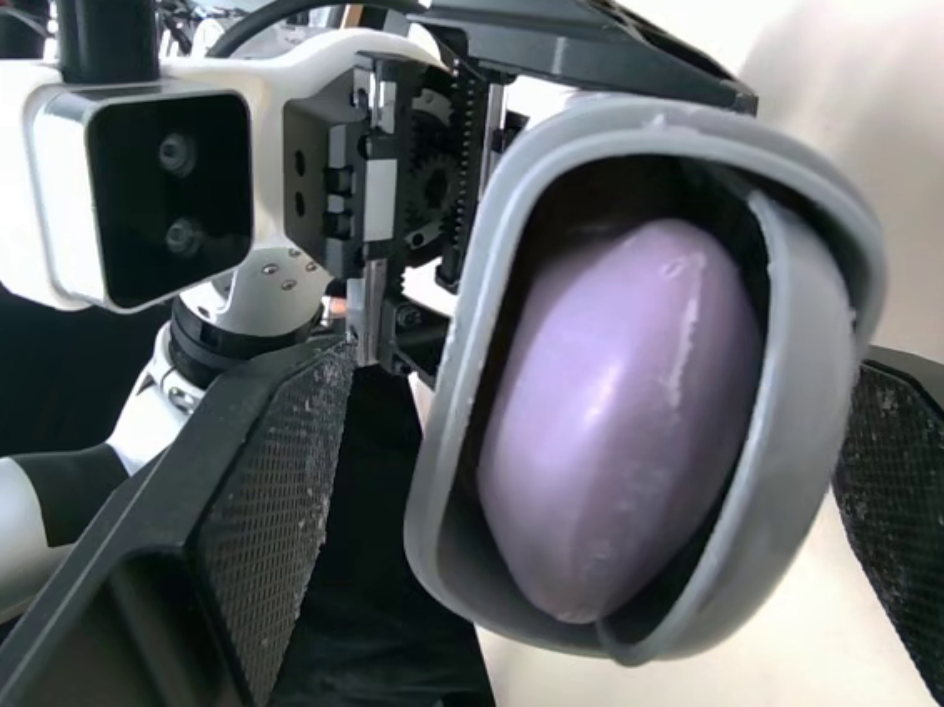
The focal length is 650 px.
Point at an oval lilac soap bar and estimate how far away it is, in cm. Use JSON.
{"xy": [617, 427], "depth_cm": 5.8}
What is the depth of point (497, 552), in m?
0.08
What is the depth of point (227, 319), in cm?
27.3
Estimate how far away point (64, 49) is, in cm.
11.6
